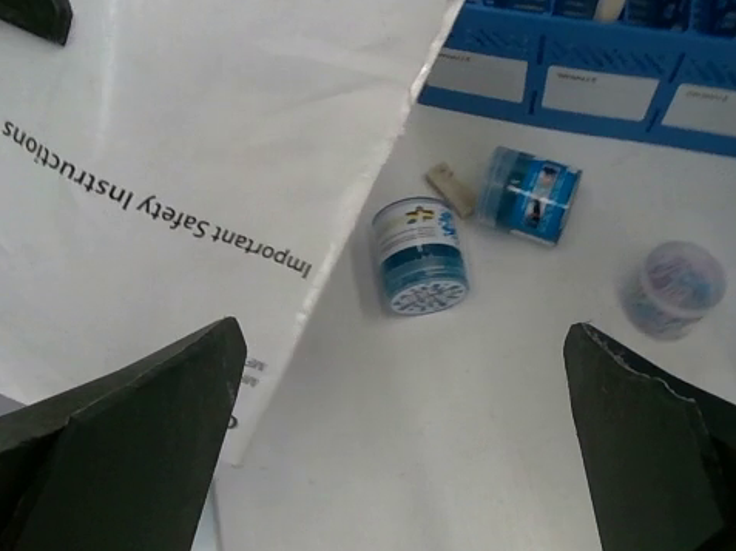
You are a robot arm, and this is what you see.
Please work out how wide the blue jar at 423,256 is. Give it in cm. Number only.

6.5

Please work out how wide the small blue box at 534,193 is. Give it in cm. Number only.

6.7

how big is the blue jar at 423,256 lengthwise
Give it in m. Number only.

0.091

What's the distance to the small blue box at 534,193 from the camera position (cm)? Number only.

45.7

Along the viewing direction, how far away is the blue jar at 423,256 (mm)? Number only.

436

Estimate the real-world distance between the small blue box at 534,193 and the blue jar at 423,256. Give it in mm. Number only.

99

